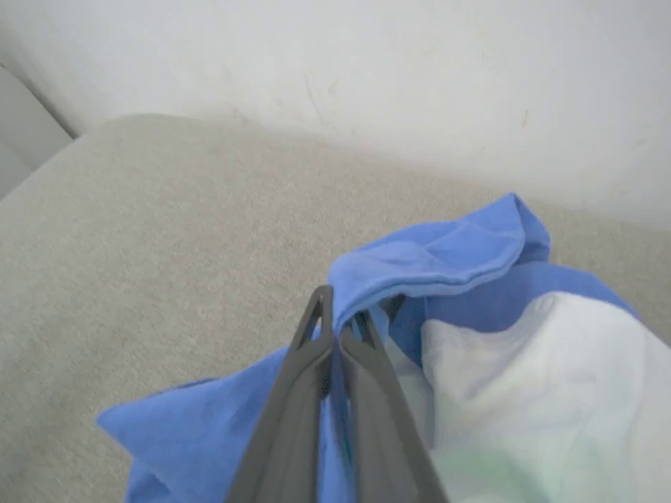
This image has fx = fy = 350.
The spot at (347, 229) or the spot at (263, 83), which one's closer? spot at (347, 229)
I need to know which of the spot at (377, 195) and the spot at (640, 293) is farther from the camera. spot at (377, 195)
Between the spot at (59, 404) and the spot at (654, 95), which is nearer the lens? spot at (59, 404)
